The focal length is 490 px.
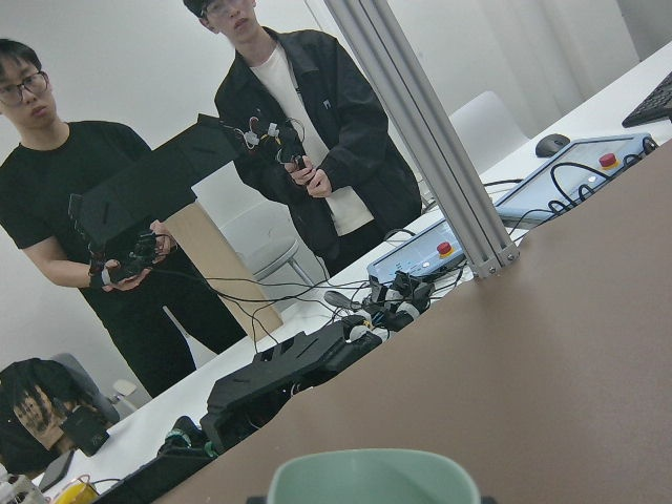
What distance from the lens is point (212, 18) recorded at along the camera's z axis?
1334 millimetres

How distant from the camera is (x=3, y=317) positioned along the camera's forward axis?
2330 millimetres

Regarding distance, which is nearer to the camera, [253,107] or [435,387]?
[435,387]

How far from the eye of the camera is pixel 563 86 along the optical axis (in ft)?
8.192

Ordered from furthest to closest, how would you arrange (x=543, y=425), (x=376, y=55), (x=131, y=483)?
1. (x=131, y=483)
2. (x=376, y=55)
3. (x=543, y=425)

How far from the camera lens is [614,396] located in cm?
42.0

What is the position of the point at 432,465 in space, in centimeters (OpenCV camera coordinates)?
(3.8, 8.4, 19.4)

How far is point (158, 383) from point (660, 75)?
183.9 cm

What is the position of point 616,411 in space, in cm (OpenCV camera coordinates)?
(23.4, 13.1, 40.7)

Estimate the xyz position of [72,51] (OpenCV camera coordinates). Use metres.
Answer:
(-1.194, -0.919, 2.203)

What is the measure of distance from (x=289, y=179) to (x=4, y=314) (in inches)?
68.93

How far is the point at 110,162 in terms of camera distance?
1541 mm

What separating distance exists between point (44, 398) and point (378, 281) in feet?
5.644

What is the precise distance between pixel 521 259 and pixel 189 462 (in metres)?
0.551

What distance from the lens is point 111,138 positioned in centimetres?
157.0

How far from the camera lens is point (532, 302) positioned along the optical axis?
1.952 feet

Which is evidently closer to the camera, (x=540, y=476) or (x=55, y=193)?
(x=540, y=476)

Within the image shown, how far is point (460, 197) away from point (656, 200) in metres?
0.252

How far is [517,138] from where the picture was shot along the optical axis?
2.307m

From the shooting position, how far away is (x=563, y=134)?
133.1 cm

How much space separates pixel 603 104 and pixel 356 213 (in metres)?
0.767

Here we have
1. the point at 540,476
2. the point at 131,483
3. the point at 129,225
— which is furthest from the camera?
the point at 129,225

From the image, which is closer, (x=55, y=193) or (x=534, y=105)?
(x=55, y=193)
